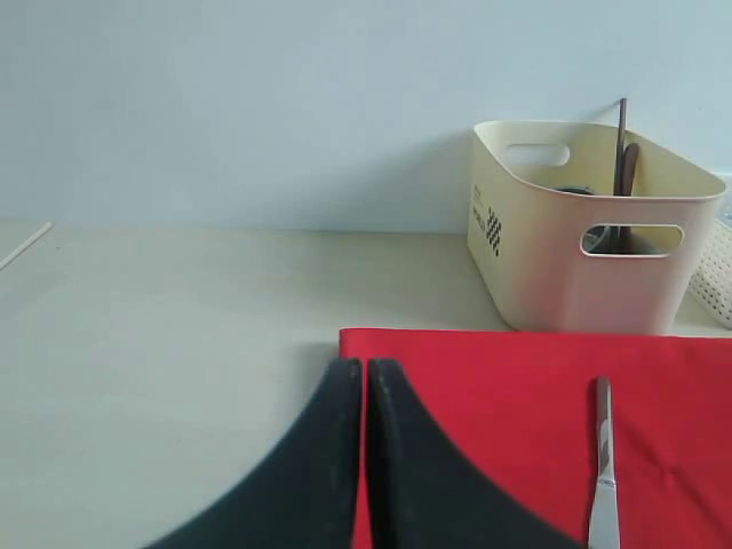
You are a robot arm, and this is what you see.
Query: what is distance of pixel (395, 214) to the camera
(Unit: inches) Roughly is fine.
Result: It's about 27 in away.
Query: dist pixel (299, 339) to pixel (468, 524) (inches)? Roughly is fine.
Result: Around 17 in, point to point.
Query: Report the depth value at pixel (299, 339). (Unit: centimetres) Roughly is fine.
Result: Roughly 50 cm from the viewpoint.
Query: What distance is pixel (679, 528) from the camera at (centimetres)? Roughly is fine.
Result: Looks like 32 cm.
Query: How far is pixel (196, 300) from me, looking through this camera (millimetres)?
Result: I'd say 549 mm.
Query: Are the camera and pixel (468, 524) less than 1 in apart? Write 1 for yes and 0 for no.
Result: 0
